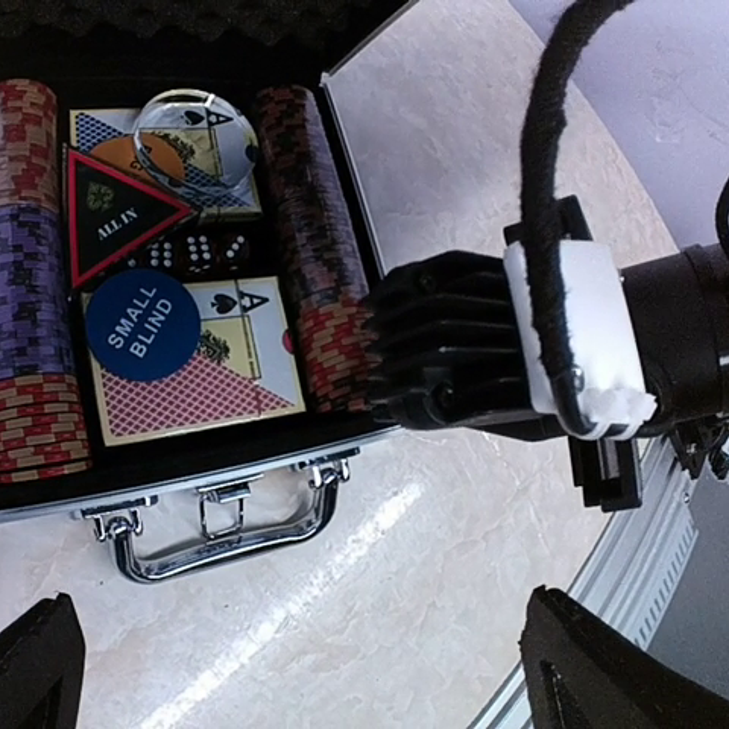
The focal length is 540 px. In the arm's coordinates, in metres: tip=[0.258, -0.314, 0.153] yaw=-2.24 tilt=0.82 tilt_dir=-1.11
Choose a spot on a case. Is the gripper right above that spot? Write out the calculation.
Case: pixel (117, 52)
Where the gripper would land: (166, 565)
Error right in the image ≈ -0.047 m
Error up in the image ≈ 0.235 m
Image right, in the arm's axes = (cos(yaw), sin(yaw)) = (cos(-2.24), sin(-2.24)) = (-0.620, -0.784)
Image up, in the arm's axes = (-sin(yaw), cos(yaw)) = (0.784, -0.620)
Move = error right · image right + error up · image up = -0.047 · (-0.620, -0.784) + 0.235 · (0.784, -0.620) = (0.213, -0.109) m
New position = tip + move = (0.258, -0.314) + (0.213, -0.109) = (0.471, -0.423) m
Distance to move = √(0.213² + (-0.109)²) = 0.239 m
Lined up (within 0.02 m)? 0.239 ≥ 0.02, so no
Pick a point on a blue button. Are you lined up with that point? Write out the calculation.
Blue button: pixel (142, 315)
Where the gripper would land: (166, 565)
Error right in the image ≈ -0.017 m
Error up in the image ≈ 0.102 m
Image right, in the arm's axes = (cos(yaw), sin(yaw)) = (cos(-2.24), sin(-2.24)) = (-0.620, -0.784)
Image up, in the arm's axes = (-sin(yaw), cos(yaw)) = (0.784, -0.620)
Move = error right · image right + error up · image up = -0.017 · (-0.620, -0.784) + 0.102 · (0.784, -0.620) = (0.091, -0.050) m
New position = tip + move = (0.258, -0.314) + (0.091, -0.050) = (0.349, -0.364) m
Distance to move = √(0.091² + (-0.050)²) = 0.104 m
Lined up (within 0.02 m)? 0.104 ≥ 0.02, so no
